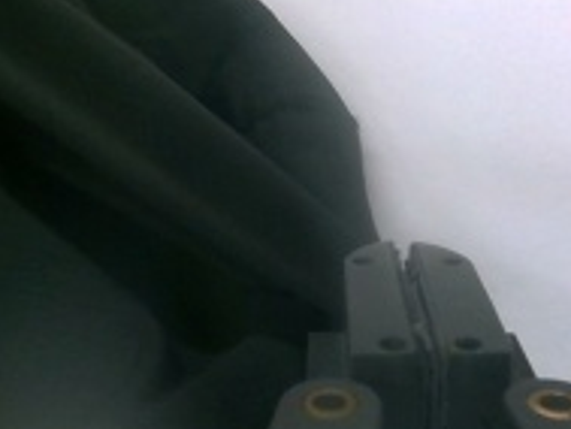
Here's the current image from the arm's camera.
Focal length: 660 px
* **depth difference (the spot at (282, 330) farther than the spot at (330, 364)):** 1.7 in
* **depth difference (the spot at (312, 19) farther than the spot at (58, 122)):** 4.0 in
* **depth difference (the spot at (454, 176) farther than the spot at (240, 167)):** 1.7 in
* **Euclidean the spot at (330, 364)–the spot at (454, 176):** 4.3 in
* **estimated depth of the spot at (282, 107):** 7.0 in
* **measured distance the spot at (240, 167) to the spot at (282, 330):** 1.4 in
* **the spot at (312, 19) distance from the spot at (282, 107):** 3.0 in
